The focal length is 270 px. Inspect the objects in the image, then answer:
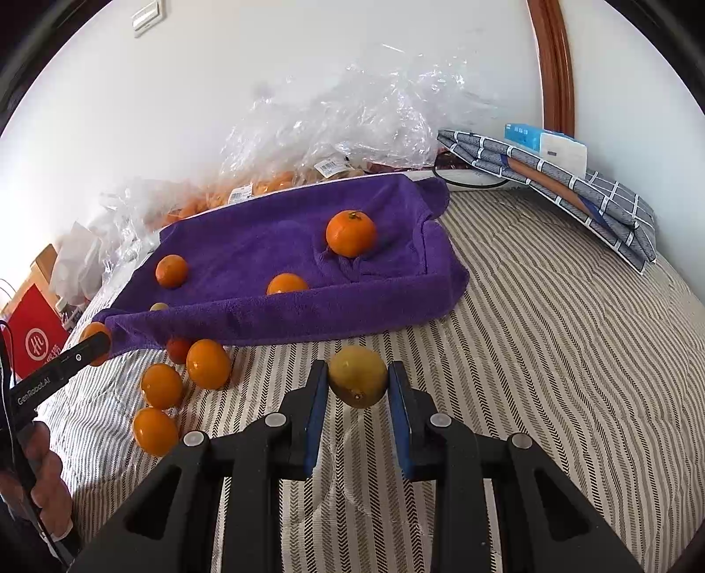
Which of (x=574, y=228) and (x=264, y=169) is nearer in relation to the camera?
(x=574, y=228)

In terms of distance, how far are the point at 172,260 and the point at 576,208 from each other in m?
0.450

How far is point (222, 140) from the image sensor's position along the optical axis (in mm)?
400

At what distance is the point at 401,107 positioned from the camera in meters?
0.297

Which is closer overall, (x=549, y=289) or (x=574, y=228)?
(x=549, y=289)

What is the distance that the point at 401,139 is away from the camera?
0.320 meters

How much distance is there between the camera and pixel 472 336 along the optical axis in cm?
16.3

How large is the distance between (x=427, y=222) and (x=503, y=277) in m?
0.077

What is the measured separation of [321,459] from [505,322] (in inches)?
5.62

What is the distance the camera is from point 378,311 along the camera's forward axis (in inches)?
6.46

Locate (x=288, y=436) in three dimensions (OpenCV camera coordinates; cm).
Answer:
(-2.0, 4.0, 7.1)

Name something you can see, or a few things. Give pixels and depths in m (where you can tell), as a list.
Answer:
- yellow lemon [358,381]: 0.106 m
- folded checked cloth [586,194]
- striped bedspread [550,352]: 0.140 m

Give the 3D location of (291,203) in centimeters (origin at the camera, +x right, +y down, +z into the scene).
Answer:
(-8.3, -12.1, 31.9)

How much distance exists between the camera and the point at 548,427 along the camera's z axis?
0.350 ft

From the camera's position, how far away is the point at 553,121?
369 millimetres

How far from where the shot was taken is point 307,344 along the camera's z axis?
0.598 ft

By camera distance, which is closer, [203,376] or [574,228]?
[203,376]

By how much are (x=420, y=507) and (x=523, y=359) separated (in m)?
0.104
